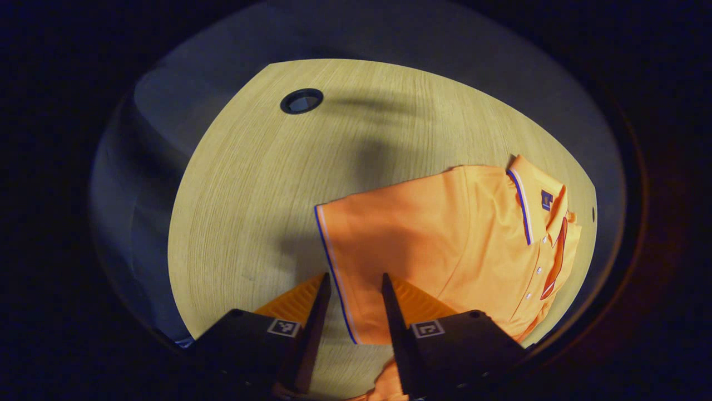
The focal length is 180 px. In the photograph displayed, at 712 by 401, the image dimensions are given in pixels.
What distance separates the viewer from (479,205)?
0.485 ft

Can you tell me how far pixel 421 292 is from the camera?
10.7cm

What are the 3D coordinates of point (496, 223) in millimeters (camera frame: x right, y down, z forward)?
(146, 23, 142)

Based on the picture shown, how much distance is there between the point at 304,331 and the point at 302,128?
0.663 ft

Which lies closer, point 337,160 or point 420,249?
point 420,249

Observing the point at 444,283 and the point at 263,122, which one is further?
the point at 263,122

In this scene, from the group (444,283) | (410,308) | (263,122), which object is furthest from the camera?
(263,122)

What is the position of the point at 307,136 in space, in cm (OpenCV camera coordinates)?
(-5.2, -8.2, 17.1)

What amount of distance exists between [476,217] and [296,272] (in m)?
0.18

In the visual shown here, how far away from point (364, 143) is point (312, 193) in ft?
0.25

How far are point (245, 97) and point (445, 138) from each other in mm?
302

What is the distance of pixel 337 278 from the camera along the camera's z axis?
0.14m

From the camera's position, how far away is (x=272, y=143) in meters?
0.17

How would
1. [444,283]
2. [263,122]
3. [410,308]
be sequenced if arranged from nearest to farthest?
[410,308] < [444,283] < [263,122]

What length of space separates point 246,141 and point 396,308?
23.5 cm

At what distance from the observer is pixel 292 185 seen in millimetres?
157

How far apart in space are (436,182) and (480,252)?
90 mm

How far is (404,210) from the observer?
0.495 ft

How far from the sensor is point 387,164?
163 mm

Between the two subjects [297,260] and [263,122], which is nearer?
[297,260]

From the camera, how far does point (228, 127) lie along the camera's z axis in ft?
0.58

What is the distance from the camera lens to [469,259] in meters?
0.14

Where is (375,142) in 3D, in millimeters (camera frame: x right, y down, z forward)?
(20, -71, 169)
